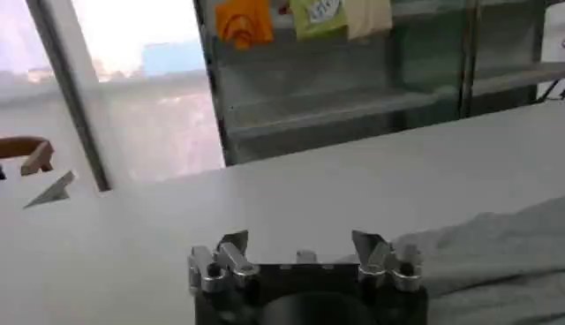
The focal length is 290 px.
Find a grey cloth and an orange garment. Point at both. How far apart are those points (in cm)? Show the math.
Grey cloth: pixel (495, 257), depth ~ 25.7 cm
Orange garment: pixel (244, 25), depth ~ 95.6 cm
Difference in the image plane ~ 63.2 cm
Depth difference = 95.6 - 25.7 = 69.9 cm
Distance = sqrt(difference in the image plane**2 + depth difference**2) = sqrt(63.2**2 + 69.9**2) = 94.2 cm
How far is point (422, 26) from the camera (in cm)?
128.5
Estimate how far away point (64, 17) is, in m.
1.356
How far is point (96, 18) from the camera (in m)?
1.377
